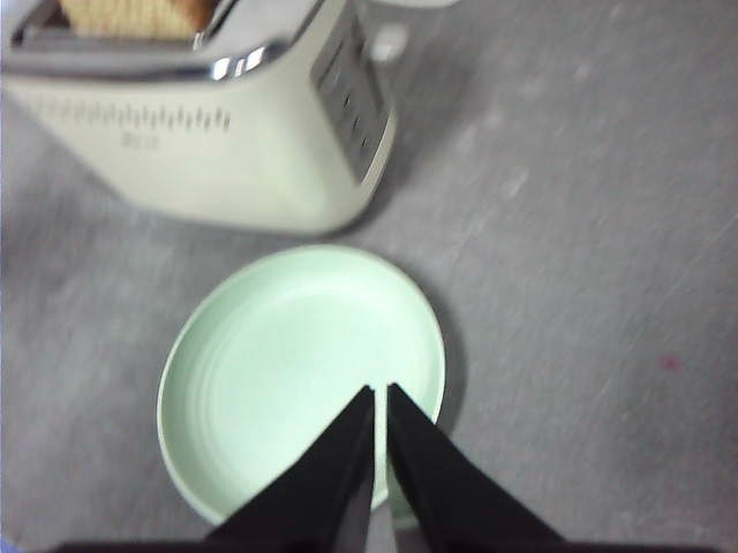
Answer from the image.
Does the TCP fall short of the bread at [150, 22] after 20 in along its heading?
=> No
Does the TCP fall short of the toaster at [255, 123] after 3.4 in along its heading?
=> Yes
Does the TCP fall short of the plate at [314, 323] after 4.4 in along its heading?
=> Yes
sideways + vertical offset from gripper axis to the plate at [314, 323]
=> 4.9 cm to the left; 10.4 cm down
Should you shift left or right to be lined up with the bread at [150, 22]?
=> Left
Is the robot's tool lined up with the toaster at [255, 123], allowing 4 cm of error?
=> No
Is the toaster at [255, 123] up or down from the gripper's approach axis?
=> Up
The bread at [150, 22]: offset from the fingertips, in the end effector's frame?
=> 14.3 cm to the left; 10.1 cm up; 25.8 cm forward
